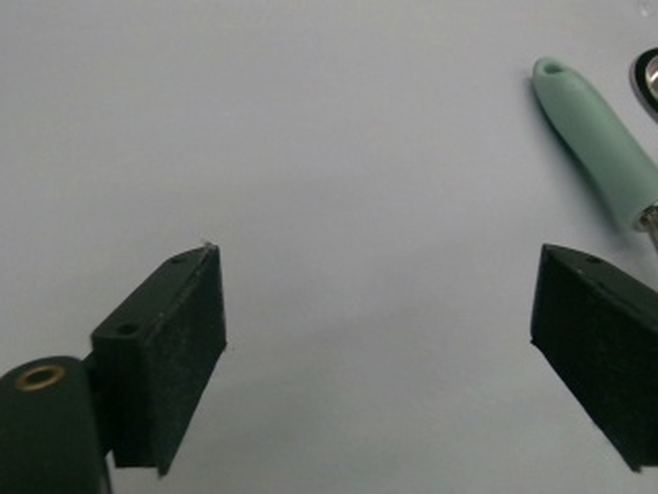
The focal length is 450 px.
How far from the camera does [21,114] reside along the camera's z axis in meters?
0.195

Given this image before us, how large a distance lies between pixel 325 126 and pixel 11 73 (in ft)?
0.494

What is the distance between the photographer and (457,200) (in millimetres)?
198

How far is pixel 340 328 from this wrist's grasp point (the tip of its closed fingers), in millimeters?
46

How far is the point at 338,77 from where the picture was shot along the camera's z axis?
0.793 feet

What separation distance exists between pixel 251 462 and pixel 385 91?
19.1cm

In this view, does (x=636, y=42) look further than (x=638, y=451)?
Yes

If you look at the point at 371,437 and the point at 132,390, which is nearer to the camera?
the point at 132,390

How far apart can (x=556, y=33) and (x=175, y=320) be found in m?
0.335

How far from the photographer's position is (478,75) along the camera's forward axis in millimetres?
261

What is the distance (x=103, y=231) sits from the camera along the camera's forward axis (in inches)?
6.49

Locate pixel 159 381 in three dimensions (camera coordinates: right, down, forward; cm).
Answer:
(-2.6, 2.1, 6.9)

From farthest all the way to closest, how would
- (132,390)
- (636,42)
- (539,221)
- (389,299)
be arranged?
(636,42) → (539,221) → (389,299) → (132,390)

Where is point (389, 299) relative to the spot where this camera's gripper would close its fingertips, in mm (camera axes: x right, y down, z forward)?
(11, 12, 50)

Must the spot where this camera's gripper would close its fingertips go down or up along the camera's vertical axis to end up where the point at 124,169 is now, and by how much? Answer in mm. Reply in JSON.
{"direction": "up", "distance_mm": 39}

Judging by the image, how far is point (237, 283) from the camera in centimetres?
16.0

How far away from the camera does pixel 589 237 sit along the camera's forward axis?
0.195 m

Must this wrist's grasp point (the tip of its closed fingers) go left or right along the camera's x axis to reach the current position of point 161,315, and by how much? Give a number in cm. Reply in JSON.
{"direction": "left", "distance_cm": 3.7}

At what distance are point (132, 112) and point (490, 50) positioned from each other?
8.49 inches

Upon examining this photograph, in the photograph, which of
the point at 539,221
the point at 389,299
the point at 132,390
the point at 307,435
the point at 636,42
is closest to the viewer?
the point at 132,390

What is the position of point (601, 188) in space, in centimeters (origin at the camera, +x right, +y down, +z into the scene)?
(12.3, -2.6, 19.9)

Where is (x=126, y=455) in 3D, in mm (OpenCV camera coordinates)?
(-31, 32, 69)

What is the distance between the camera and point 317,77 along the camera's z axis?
239 mm

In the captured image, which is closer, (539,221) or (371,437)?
(371,437)

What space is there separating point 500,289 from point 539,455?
2.37 inches

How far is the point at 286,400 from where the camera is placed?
0.137m
